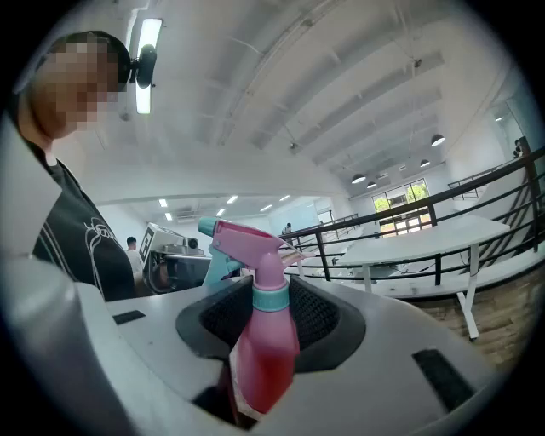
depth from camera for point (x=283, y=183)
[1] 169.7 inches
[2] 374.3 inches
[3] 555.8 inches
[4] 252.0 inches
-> 1
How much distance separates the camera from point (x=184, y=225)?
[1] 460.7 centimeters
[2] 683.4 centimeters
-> 2
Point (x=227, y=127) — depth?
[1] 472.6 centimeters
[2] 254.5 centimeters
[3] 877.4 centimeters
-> 2
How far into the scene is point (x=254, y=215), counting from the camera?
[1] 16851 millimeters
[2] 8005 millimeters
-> 2
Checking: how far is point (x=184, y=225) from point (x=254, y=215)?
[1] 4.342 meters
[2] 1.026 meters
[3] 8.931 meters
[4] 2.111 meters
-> 1
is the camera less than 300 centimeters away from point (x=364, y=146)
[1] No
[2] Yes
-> 1
